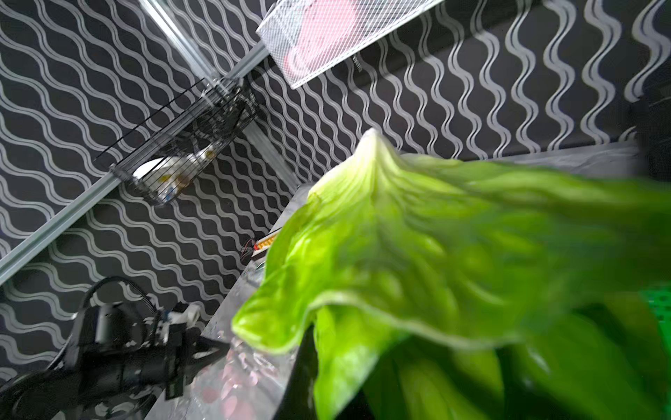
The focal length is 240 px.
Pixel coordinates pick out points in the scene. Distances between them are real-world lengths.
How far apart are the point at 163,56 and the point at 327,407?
2.735 feet

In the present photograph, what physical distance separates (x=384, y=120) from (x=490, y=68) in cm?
22.0

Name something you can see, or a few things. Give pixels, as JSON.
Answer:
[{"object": "held cabbage", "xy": [436, 254]}]

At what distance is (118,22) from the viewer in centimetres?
56.9

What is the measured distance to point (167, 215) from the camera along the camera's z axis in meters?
0.638

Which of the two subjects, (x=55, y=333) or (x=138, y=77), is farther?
(x=138, y=77)

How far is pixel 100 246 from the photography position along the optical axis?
54.2cm

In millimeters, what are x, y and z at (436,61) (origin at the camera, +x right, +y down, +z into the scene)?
(213, -259, 450)

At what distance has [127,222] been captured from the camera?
0.578m

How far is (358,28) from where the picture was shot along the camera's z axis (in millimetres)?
342

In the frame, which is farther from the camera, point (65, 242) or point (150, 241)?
point (150, 241)

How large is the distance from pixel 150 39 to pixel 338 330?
0.835m

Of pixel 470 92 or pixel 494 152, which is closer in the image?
pixel 470 92

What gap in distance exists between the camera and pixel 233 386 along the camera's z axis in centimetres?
45.7

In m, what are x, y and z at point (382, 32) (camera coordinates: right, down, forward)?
(0.081, -0.227, 0.331)

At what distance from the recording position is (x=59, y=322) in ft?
1.627

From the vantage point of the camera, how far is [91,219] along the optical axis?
20.97 inches

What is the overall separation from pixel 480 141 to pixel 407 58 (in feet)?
0.752
